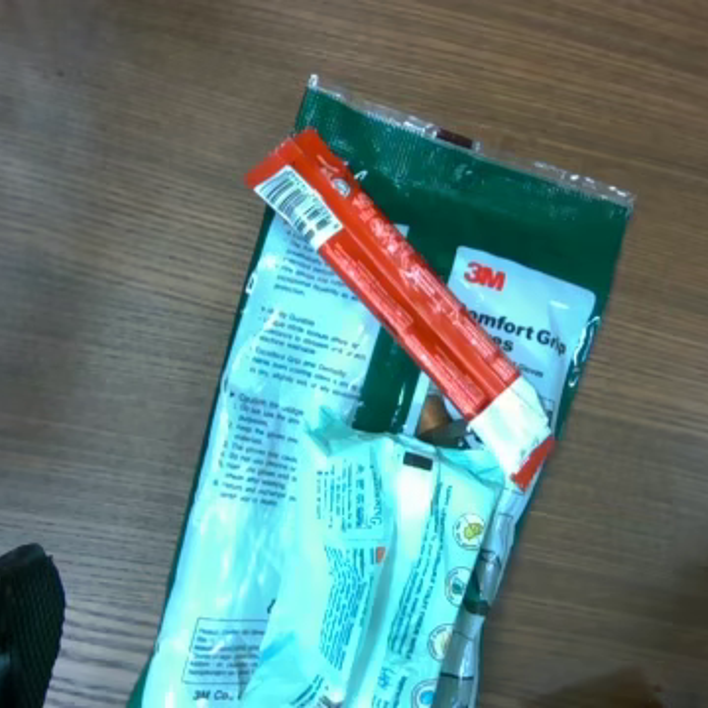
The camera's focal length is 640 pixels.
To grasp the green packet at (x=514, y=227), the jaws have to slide right.
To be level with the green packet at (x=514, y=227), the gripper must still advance 18.3 cm.
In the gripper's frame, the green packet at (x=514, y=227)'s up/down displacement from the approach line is 0.5 cm up.
